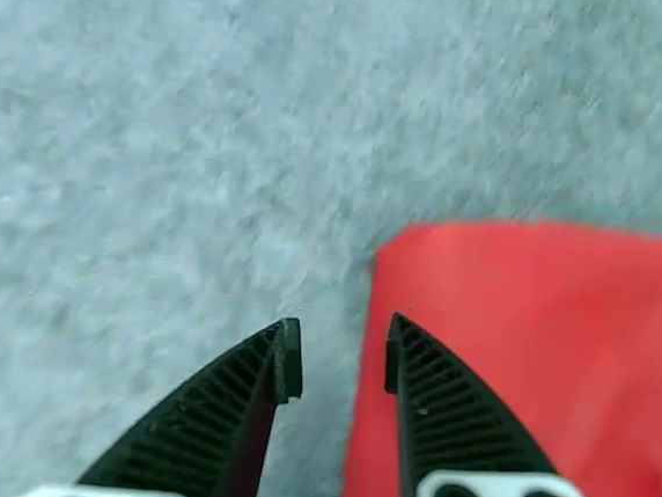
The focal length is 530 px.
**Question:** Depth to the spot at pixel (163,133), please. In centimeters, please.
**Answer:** Roughly 15.1 cm from the viewpoint.

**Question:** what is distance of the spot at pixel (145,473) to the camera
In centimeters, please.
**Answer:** Around 8.2 cm.

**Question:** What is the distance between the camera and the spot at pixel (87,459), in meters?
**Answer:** About 0.166 m from the camera.

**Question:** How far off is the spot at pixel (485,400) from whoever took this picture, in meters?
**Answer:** Around 0.098 m.

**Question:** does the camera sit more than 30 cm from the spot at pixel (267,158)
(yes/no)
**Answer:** No.

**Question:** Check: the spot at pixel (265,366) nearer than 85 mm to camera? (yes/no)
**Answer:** No.

